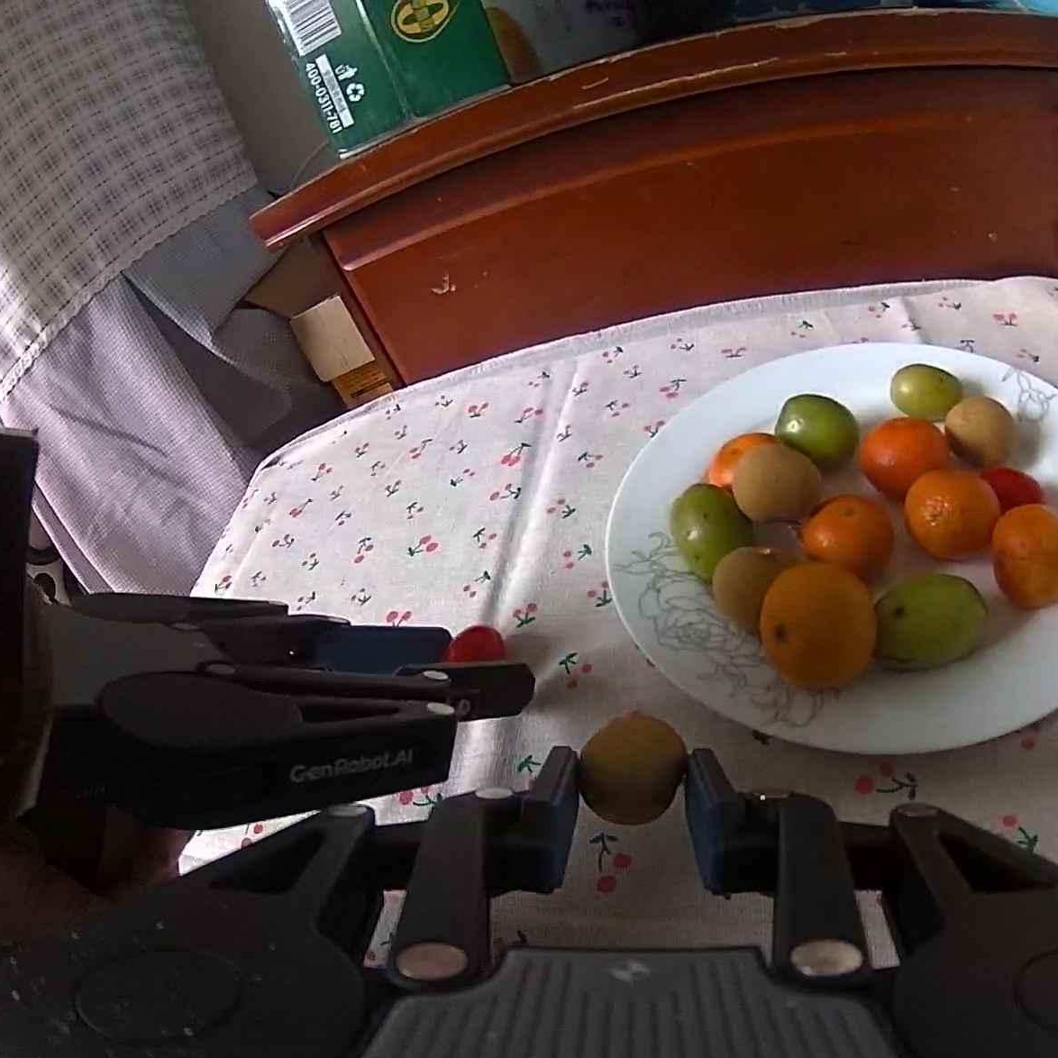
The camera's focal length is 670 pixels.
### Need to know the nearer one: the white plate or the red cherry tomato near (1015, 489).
The white plate.

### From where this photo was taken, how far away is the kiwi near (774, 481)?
8in.

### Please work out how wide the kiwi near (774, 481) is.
1in.

